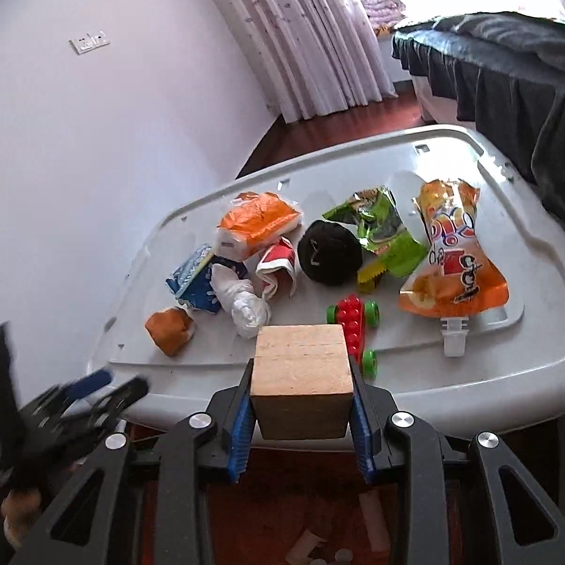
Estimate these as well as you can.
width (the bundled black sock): 5 cm
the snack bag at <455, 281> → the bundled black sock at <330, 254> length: 10 cm
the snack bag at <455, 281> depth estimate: 18 cm
